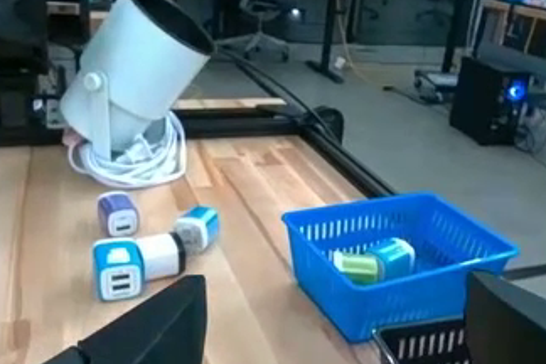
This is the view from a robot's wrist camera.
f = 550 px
**To drag the blue bin at pixel (457, 246) toward the middle of the image, which side of it do you hold, left or right?**
left

**If I poke the blue bin at pixel (457, 246) on its right side, will it slide toward the centre of the photo?**
yes

